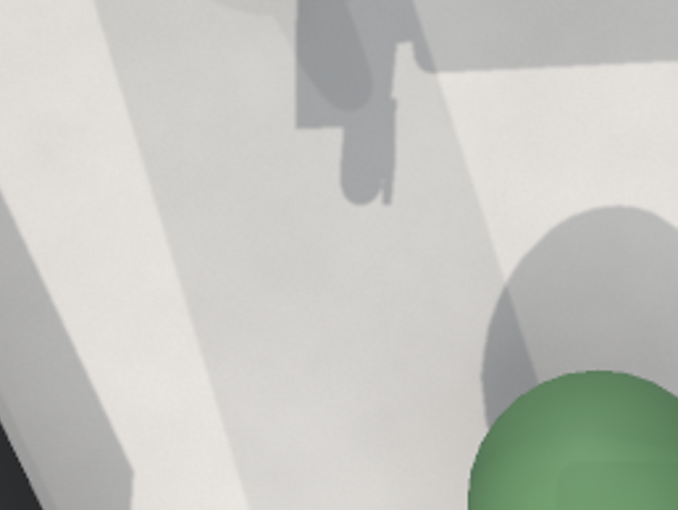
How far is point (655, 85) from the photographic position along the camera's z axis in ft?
0.705

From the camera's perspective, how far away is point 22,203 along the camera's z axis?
23.6 cm

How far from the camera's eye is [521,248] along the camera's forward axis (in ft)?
0.731

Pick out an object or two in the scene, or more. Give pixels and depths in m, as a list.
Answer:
- ball (600, 508): 0.171 m

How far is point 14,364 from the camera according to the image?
0.788 feet

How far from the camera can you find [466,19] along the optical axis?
219 mm

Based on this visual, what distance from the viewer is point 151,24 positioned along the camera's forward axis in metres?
0.229

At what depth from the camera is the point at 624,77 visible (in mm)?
216

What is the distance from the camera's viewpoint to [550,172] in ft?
0.722

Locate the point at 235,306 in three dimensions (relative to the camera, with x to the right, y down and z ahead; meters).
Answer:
(-0.023, 0.012, 0.232)
